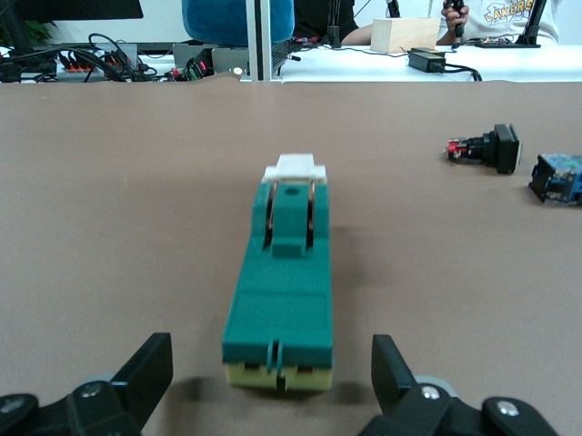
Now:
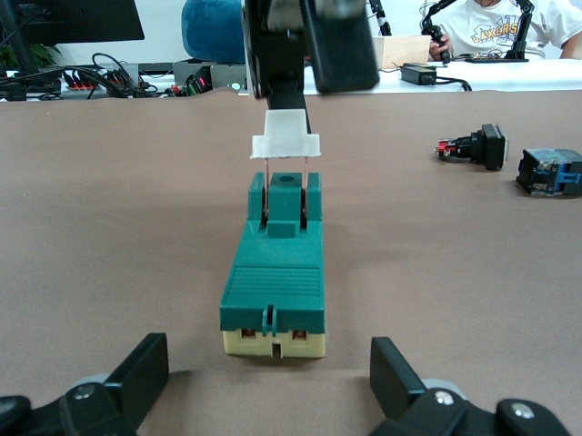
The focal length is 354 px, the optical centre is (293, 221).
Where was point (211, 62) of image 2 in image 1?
[212, 44]
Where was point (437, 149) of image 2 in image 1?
[447, 149]
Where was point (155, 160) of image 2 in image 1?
[154, 154]
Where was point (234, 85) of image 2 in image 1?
[236, 70]
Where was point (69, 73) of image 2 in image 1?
[65, 54]
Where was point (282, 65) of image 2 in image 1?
moved
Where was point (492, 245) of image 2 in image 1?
[504, 261]
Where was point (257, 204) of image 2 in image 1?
[262, 219]
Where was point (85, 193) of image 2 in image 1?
[82, 191]
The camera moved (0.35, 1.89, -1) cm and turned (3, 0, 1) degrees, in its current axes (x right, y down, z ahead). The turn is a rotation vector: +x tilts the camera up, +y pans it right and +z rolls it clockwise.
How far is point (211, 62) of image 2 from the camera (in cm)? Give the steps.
In image 1: (212, 44)
Lens distortion: small
Without the rotation = (212, 44) rotated by (-3, 0, -1) degrees = (211, 68)
Shift in y = 68 − 62 = 6 px, too small to triangulate
Estimated depth ≈ 82.3 cm
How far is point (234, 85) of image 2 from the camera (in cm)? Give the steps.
In image 1: (236, 70)
Lens distortion: small
Without the rotation = (236, 70) rotated by (-3, 0, -1) degrees = (235, 92)
Shift in y = 92 − 85 = 7 px, too small to triangulate
Estimated depth ≈ 77.5 cm
